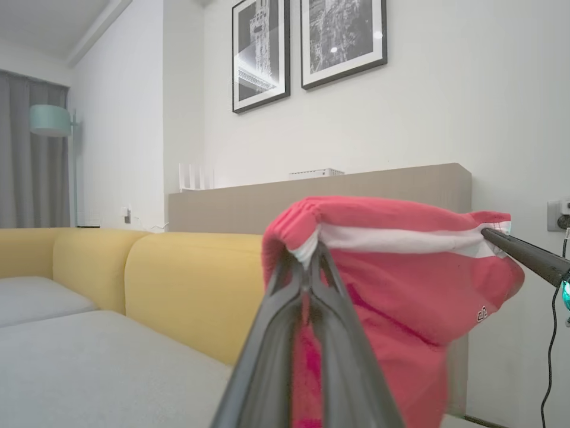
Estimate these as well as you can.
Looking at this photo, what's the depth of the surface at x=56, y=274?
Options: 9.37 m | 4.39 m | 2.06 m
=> 2.06 m
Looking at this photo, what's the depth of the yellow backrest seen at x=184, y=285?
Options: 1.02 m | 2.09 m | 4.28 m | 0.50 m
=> 1.02 m
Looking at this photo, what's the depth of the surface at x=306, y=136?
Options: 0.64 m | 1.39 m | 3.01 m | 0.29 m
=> 1.39 m
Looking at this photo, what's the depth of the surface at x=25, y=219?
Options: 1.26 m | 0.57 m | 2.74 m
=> 2.74 m
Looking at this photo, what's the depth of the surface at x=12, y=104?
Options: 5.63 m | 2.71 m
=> 2.71 m
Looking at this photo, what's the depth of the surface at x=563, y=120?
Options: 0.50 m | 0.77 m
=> 0.77 m
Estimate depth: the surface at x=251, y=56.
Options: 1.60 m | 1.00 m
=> 1.60 m
